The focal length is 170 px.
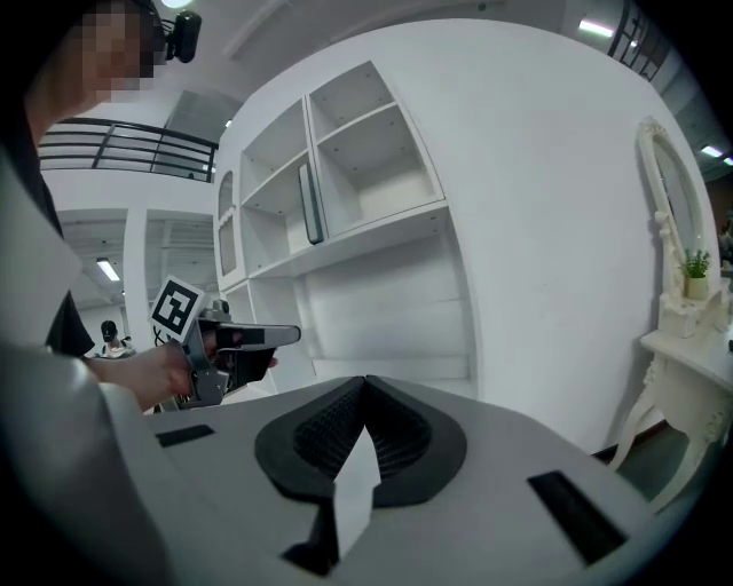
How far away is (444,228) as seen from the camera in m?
0.477

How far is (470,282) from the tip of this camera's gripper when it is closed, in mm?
309

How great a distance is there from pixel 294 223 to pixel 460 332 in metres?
0.861

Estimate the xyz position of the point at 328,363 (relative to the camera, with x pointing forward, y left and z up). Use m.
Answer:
(0.772, 0.179, -0.340)

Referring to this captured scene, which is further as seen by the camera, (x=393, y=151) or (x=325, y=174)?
(x=393, y=151)

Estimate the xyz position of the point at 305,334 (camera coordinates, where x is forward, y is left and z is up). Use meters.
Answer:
(0.889, 0.327, -0.234)

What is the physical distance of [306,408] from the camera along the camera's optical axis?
0.229 feet

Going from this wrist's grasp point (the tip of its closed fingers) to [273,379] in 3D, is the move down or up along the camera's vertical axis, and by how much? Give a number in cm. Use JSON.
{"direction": "down", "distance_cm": 29.9}

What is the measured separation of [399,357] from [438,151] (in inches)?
26.59

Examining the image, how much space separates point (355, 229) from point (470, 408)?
38.8cm

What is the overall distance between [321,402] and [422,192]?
642 millimetres

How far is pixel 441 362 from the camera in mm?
572

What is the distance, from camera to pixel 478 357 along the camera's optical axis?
1.057 ft

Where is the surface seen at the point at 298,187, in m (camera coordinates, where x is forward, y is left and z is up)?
(0.595, 0.266, 0.411)

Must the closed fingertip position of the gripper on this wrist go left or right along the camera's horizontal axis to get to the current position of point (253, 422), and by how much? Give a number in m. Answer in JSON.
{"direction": "left", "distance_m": 0.039}

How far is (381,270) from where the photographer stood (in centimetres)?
65.8

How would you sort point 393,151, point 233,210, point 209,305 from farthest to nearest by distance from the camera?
point 233,210, point 393,151, point 209,305

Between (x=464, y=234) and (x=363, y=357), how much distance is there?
0.626m

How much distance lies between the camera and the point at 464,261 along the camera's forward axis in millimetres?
318

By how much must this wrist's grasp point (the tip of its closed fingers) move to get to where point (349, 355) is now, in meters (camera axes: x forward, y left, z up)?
(0.661, 0.067, -0.242)

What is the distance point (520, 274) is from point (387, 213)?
31.0 centimetres

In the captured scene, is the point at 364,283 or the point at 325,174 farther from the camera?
the point at 364,283

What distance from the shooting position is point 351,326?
0.749 meters

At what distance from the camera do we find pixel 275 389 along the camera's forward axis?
59.9cm

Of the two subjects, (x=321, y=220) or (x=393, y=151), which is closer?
(x=321, y=220)

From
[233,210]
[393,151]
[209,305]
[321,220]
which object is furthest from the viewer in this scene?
[233,210]

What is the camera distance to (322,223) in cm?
42.8
